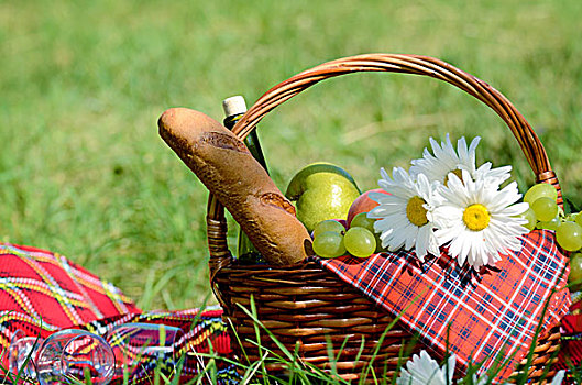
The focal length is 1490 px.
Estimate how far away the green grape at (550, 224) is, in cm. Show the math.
Endpoints: (536, 228), (560, 222)
Actual size ≈ 2.4 cm
Apparent size = sqrt((560 - 536)^2 + (228 - 222)^2) = 25 px
Distance = focal length * actual size / apparent size = 1490 * 2.4 / 25 = 143.0 cm
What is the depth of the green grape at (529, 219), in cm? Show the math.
Endpoints: (528, 208), (533, 230)
Actual size ≈ 2.1 cm
Apparent size = sqrt((533 - 528)^2 + (230 - 208)^2) = 23 px
Distance = focal length * actual size / apparent size = 1490 * 2.1 / 23 = 136.0 cm
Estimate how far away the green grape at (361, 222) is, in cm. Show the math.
Endpoints: (349, 224), (374, 230)
Actual size ≈ 2.4 cm
Apparent size = sqrt((374 - 349)^2 + (230 - 224)^2) = 26 px
Distance = focal length * actual size / apparent size = 1490 * 2.4 / 26 = 137.5 cm
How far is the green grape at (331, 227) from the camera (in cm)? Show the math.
Endpoints: (313, 230), (345, 228)
Actual size ≈ 3.2 cm
Apparent size = sqrt((345 - 313)^2 + (230 - 228)^2) = 32 px
Distance = focal length * actual size / apparent size = 1490 * 3.2 / 32 = 149.0 cm
